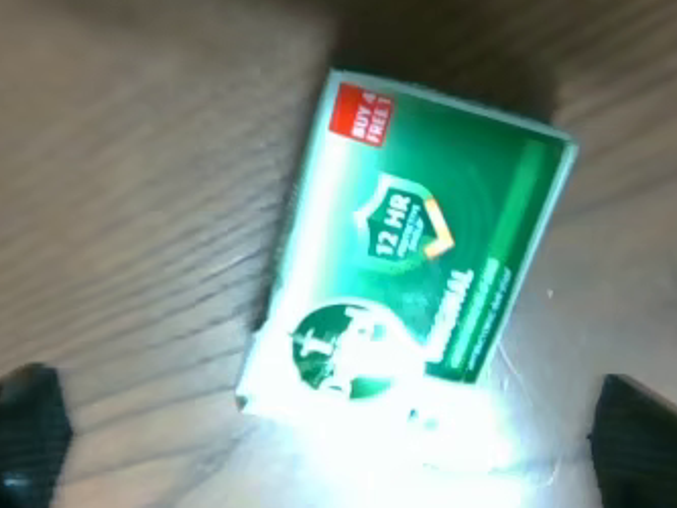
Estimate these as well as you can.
[request] Need the left-right offset of the green box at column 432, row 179 wrt the fingertips. Answer in cm.
[reply] right 2.3
[request] I'd like to know the vertical offset, gripper frame, from my fingers' line to the green box. Answer in cm.
[reply] up 1.5
